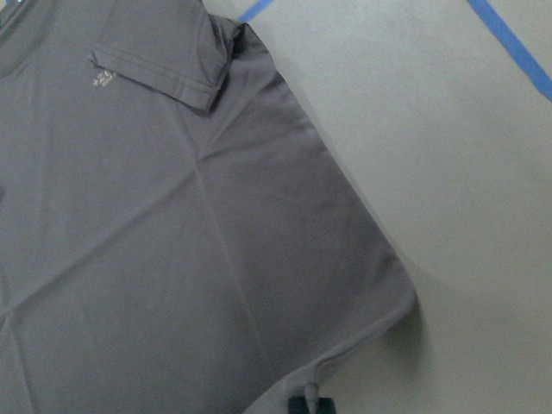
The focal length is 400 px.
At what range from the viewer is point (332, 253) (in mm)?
301

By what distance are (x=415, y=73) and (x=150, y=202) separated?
25.1 centimetres

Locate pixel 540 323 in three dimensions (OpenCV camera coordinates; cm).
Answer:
(16.4, 7.4, 24.8)

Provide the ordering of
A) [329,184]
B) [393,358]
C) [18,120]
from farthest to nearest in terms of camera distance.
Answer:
[18,120]
[329,184]
[393,358]

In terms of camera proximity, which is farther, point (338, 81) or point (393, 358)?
point (338, 81)

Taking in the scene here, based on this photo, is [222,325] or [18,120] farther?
[18,120]

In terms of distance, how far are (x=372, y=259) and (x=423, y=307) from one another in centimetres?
4.7

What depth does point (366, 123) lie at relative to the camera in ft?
1.00

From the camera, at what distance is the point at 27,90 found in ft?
1.51

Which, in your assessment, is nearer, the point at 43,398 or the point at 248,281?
the point at 248,281

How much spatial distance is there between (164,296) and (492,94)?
30.2 cm

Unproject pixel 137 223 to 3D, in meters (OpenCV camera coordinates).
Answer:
(-0.130, 0.017, 0.371)

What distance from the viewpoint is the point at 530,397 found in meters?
0.24

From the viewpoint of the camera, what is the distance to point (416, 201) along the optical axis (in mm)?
285

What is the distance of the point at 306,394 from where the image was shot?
0.16m

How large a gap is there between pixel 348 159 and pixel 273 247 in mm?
91

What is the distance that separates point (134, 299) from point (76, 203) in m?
0.12

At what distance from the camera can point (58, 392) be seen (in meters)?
0.38

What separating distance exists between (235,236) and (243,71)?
0.473ft

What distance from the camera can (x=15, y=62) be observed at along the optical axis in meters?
0.48

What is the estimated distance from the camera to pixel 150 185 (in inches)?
14.66

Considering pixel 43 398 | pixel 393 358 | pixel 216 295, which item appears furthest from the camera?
pixel 43 398

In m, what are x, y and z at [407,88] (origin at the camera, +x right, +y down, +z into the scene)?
(0.097, -0.088, 0.298)
